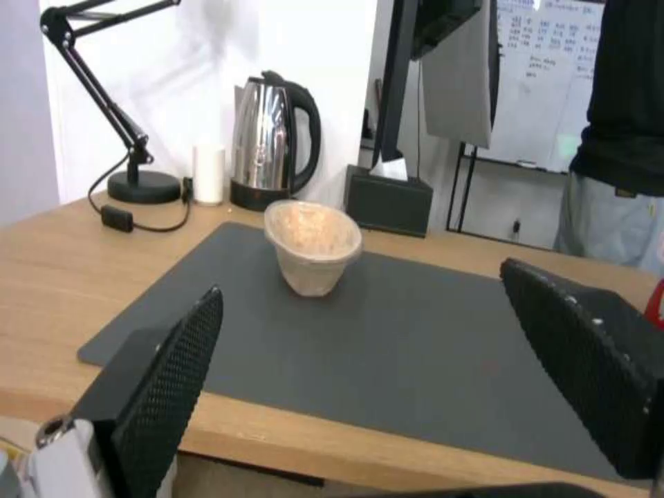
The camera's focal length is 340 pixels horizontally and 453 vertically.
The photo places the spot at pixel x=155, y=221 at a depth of 0.632 meters.
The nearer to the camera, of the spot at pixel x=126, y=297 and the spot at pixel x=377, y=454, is the spot at pixel x=377, y=454.
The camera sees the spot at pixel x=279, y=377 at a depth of 0.335 meters.
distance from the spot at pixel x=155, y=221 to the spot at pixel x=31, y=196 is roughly 0.535 meters
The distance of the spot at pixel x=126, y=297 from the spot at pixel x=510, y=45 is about 2.842 meters.
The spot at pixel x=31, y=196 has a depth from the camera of 0.886 meters.
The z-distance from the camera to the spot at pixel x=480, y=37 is 1.562 meters.
